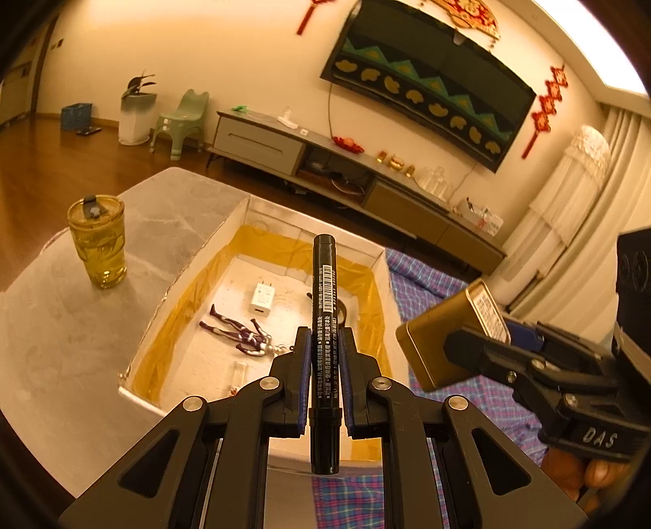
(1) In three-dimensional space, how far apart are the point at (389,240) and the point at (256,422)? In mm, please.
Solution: Roughly 1755 millimeters
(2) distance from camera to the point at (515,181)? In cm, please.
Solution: Roughly 152.6 centimeters
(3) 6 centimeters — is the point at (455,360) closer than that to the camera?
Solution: No
